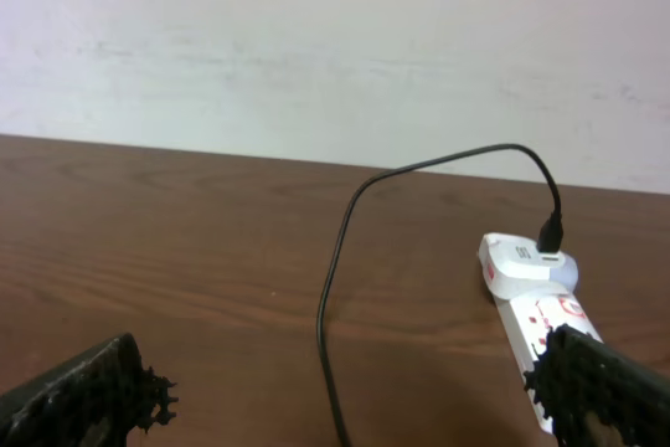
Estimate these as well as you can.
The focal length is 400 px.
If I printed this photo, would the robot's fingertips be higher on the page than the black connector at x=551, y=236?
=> Nope.
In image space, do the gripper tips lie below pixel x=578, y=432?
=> Nope.
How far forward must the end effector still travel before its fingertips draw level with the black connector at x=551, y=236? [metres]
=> 0.226
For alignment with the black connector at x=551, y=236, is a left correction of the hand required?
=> Nope.
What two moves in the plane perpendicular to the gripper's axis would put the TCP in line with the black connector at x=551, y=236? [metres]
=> right 0.176, down 0.077
